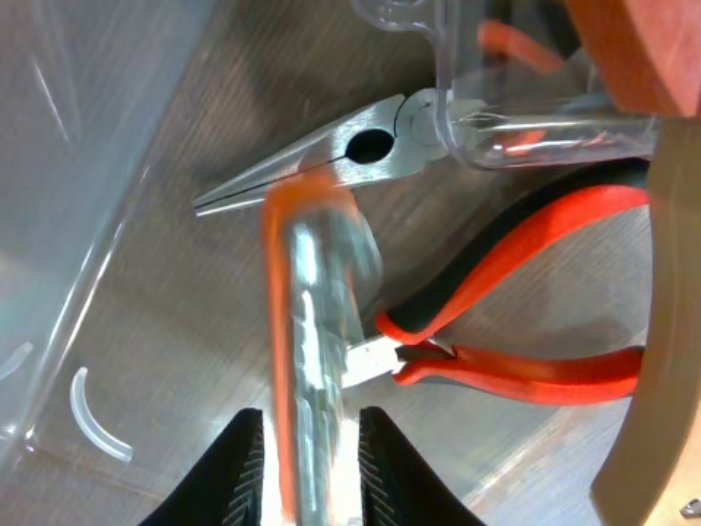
Does the gap between the lens and pixel (x=434, y=221) exceed 6 cm?
(A) Yes (B) No
Answer: A
Guess how far pixel (x=687, y=265) is from the lens.
(A) 8.0 cm (B) 3.8 cm
Answer: A
What depth would a depth sensor at the camera report for pixel (x=450, y=403)?
(A) 8.1 cm (B) 33.1 cm (C) 16.4 cm (D) 4.0 cm
Answer: C
How far would I have to move to get from pixel (x=434, y=221) to pixel (x=127, y=279) in a straight line?
(A) 4.8 cm (B) 28.3 cm (C) 8.7 cm (D) 15.7 cm
Answer: C
is the camera less than 30 cm away from pixel (x=132, y=123)
(A) Yes (B) No
Answer: A
Along the viewing direction, how far away is pixel (x=362, y=29)?
(A) 10.9 cm (B) 5.7 cm
Answer: A
Seen from the camera, which is farther off, pixel (x=475, y=398) or pixel (x=127, y=279)?
(A) pixel (x=475, y=398) (B) pixel (x=127, y=279)
Answer: A
